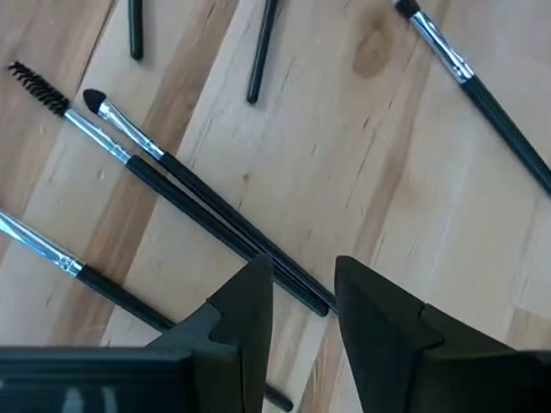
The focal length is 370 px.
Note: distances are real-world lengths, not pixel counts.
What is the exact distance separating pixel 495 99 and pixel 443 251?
3.15 inches

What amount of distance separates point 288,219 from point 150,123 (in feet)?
0.230

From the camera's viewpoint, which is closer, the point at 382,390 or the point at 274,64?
the point at 382,390

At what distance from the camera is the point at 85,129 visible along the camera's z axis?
0.474 ft

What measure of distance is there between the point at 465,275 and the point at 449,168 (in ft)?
0.176

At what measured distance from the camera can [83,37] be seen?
0.485 feet

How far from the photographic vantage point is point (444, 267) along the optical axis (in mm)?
179

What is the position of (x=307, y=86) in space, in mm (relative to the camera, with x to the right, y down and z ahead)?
(14, -54, 167)

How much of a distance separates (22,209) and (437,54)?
195mm

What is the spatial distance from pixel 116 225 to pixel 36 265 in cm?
3.3

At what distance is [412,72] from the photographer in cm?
17.9

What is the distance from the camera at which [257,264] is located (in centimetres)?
9.7

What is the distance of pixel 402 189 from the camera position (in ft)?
0.574

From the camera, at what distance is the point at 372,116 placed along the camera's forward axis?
17.3cm

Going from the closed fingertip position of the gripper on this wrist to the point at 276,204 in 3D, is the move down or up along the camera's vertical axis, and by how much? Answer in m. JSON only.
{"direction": "up", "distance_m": 0.021}

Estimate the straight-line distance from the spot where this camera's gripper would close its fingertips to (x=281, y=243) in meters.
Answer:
0.053

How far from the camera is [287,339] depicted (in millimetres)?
161

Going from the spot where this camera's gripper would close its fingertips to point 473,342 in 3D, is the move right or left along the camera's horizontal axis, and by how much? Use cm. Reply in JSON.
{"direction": "right", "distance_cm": 2.2}

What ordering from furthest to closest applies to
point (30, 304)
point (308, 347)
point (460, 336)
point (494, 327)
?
point (494, 327) → point (308, 347) → point (30, 304) → point (460, 336)

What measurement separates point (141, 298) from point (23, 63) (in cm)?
10.2

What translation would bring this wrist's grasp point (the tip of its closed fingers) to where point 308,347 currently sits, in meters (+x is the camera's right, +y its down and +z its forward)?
(0.004, 0.042, 0.053)

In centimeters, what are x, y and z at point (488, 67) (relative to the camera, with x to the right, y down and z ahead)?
(10.8, -7.1, 18.8)

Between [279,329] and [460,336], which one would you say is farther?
[279,329]

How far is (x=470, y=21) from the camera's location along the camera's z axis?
18.7 centimetres

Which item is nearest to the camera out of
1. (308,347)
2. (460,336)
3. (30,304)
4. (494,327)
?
(460,336)

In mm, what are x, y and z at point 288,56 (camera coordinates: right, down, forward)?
(6, -67, 166)

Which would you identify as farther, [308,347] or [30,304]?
[308,347]
